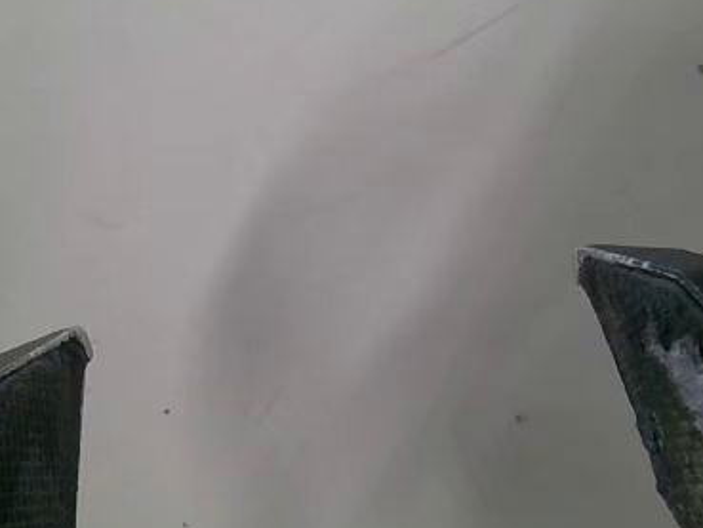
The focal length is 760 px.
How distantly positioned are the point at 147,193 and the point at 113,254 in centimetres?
1.5

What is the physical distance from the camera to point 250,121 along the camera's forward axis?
0.156 m

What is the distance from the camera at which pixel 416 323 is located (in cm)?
13.2

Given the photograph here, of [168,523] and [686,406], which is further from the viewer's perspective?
[168,523]

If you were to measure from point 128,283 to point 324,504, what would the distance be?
0.204 feet

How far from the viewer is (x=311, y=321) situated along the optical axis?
14.0 centimetres

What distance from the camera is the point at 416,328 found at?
0.132 metres

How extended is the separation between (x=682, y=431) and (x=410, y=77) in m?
0.086

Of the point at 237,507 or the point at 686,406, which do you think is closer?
the point at 686,406

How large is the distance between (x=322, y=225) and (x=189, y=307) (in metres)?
0.032

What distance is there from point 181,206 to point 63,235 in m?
0.031

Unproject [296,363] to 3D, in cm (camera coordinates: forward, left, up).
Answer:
(13.8, 1.0, -1.8)

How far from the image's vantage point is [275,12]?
16.1cm

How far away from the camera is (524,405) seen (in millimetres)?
121

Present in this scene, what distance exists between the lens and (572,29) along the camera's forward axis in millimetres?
137

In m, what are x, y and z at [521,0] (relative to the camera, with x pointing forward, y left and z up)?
(0.141, -0.030, 0.048)

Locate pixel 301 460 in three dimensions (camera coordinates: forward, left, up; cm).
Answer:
(13.2, 0.9, -3.5)

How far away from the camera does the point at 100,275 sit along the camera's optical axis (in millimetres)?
158

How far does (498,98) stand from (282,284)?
0.052m

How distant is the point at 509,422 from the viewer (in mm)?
121
